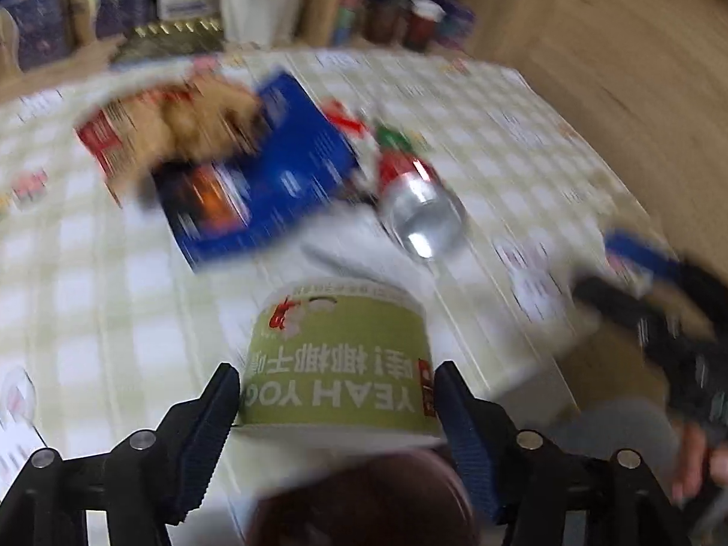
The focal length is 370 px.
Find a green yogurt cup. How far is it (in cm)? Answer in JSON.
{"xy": [337, 359], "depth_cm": 11.1}
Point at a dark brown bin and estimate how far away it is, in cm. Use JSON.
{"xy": [361, 545], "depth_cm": 40.7}
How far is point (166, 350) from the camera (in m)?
0.231
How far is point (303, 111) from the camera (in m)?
0.267
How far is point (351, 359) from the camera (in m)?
0.111
